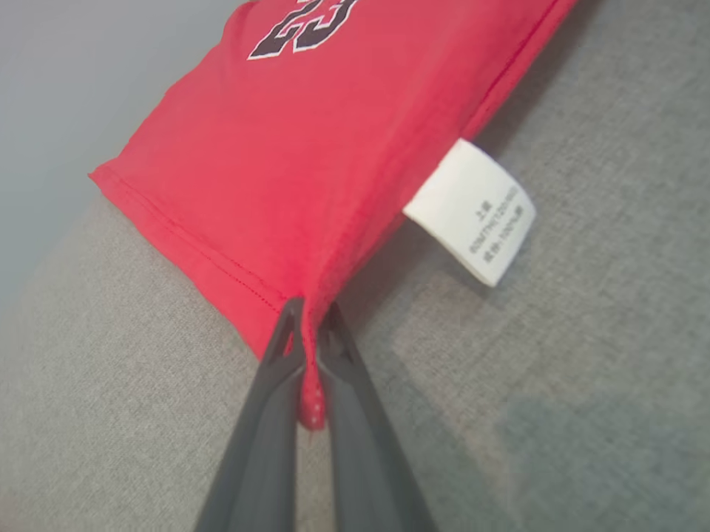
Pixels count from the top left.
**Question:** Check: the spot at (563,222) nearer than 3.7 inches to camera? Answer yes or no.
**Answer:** no

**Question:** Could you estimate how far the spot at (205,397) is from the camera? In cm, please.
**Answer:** 14 centimetres

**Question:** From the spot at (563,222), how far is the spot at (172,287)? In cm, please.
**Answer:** 16 centimetres

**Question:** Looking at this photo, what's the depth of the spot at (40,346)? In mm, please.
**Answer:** 199 millimetres

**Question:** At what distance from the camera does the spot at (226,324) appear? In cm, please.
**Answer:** 15 centimetres

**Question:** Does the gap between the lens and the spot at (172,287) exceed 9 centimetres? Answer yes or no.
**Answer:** yes

